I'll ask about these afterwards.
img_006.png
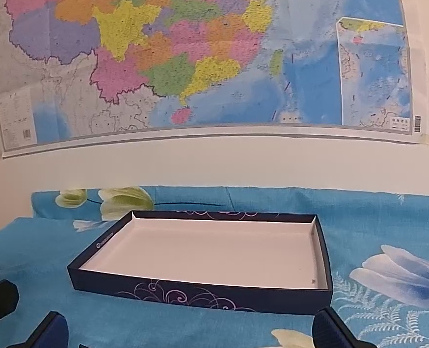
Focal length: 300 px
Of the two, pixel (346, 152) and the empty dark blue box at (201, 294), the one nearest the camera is the empty dark blue box at (201, 294).
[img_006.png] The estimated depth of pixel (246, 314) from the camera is 10.7 inches.
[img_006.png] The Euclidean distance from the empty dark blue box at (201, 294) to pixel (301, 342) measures 4.4 inches.
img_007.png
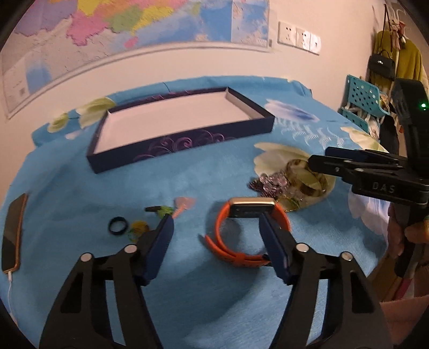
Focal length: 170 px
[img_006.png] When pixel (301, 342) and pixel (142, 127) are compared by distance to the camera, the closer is pixel (301, 342).
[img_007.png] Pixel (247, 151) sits 9.1 inches from the camera.
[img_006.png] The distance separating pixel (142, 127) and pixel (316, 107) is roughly 12.4 inches.
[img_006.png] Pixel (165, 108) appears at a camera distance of 21.2 inches.
